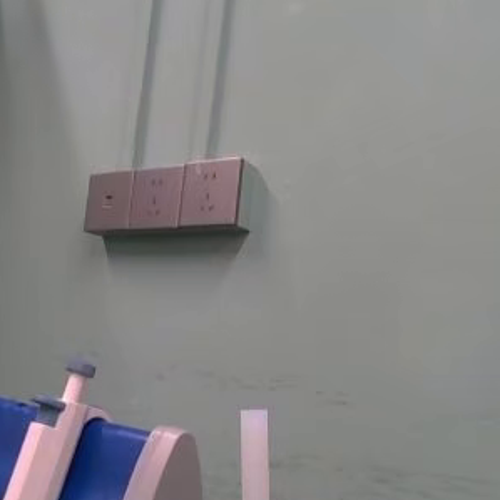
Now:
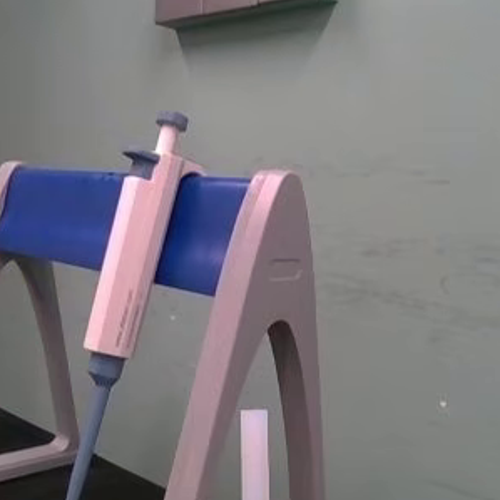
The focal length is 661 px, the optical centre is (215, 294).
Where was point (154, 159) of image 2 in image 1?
[60, 407]
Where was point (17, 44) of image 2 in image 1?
out of view
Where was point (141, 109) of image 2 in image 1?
[64, 306]
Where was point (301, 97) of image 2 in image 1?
[214, 312]
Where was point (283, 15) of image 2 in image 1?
[201, 237]
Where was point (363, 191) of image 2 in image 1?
[269, 405]
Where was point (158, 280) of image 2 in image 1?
out of view
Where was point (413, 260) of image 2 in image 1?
[314, 475]
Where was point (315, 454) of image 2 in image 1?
out of view
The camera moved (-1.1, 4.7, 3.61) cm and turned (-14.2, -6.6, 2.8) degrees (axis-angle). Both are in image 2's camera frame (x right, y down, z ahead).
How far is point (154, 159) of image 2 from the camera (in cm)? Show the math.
Same point in image 1: (60, 407)
Lens distortion: small
Corrected for the turn = (60, 407) rotated by (14.2, 6.6, -2.8) degrees = (142, 247)
Shift in y = 247 − 159 = 88 px
Pixels from centre = 247 − 294 = -47 px
Depth = (focal length × move down − pixels from centre × move ahead) / shift = (661 × 4.7 − (-47) × 3.61) / 88 = (3106.7 − (-169.67)) / 88 = 3276.37 / 88 = 37.2 cm
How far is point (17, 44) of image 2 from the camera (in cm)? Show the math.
Same point in image 1: out of view, so can't triangulate
Depth ≈ 115.0 cm
